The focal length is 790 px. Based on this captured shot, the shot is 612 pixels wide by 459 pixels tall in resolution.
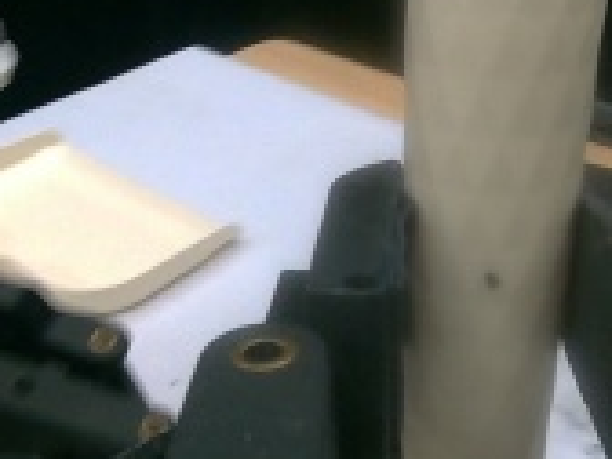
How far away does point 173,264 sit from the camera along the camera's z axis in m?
0.427

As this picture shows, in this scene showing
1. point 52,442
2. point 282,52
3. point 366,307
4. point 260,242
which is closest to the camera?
point 366,307

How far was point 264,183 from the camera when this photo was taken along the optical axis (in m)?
0.513

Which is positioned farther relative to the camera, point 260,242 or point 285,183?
point 285,183

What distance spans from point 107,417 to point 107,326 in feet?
0.082

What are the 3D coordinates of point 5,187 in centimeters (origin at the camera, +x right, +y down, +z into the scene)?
(-18.1, -2.6, 51.5)

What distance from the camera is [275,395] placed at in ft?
0.225

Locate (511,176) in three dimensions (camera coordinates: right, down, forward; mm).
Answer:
(22, -6, 83)

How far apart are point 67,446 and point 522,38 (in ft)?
0.336

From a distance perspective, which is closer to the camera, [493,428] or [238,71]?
[493,428]

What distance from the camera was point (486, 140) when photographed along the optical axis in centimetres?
8.2

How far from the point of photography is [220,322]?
1.336 ft

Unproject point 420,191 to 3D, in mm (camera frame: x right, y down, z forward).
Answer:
(13, -4, 90)

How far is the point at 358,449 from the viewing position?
80 mm

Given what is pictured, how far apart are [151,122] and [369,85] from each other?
183 millimetres

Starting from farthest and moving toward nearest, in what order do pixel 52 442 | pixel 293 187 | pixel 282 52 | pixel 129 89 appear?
pixel 282 52, pixel 129 89, pixel 293 187, pixel 52 442

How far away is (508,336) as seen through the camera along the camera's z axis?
9.0 cm

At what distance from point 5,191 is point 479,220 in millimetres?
472

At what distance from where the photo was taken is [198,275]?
0.439 metres

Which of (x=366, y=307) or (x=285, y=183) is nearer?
(x=366, y=307)

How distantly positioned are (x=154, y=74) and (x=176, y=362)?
329 mm

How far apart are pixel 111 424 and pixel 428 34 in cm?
9.2

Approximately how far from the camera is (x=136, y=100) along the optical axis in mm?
613
